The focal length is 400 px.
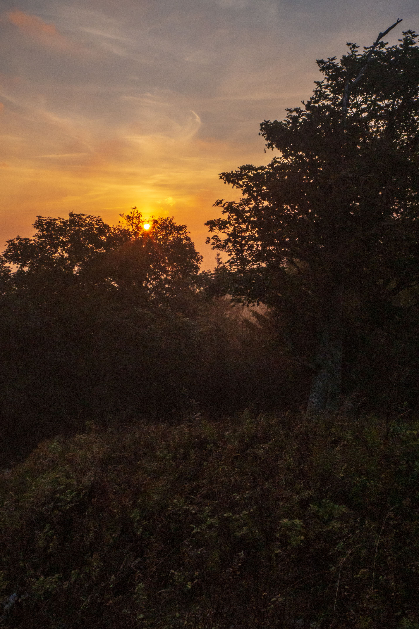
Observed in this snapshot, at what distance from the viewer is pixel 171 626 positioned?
14.4 feet

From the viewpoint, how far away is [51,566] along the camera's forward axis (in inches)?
240

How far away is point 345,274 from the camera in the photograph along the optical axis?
16.5m

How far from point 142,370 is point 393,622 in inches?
785

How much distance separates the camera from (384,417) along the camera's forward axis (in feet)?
34.5

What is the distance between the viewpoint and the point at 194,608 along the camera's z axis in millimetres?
4641

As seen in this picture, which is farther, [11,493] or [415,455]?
[11,493]

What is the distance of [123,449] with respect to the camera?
9.54 m

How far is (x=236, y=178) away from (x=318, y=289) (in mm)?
6323

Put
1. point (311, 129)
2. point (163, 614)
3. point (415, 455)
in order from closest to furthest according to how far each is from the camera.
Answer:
point (163, 614)
point (415, 455)
point (311, 129)

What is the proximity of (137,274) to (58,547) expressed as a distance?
21.1 metres

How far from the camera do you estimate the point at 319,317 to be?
58.1 feet

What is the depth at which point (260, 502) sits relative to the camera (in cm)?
611

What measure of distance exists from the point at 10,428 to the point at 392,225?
2076 cm

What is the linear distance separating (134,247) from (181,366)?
29.9 ft

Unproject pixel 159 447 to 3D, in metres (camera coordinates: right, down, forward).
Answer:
(-1.15, 3.08, 9.24)

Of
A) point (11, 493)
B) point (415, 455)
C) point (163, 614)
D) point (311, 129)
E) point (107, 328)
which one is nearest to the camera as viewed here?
point (163, 614)

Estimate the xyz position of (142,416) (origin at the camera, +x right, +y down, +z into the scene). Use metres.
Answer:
(-3.00, 4.59, 17.89)

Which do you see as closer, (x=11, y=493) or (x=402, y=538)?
(x=402, y=538)

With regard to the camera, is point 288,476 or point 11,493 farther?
point 11,493

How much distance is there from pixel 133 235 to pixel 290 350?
1635 centimetres

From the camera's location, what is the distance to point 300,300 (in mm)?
17047

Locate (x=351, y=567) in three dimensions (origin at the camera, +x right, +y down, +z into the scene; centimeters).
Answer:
(166, 296, 467)
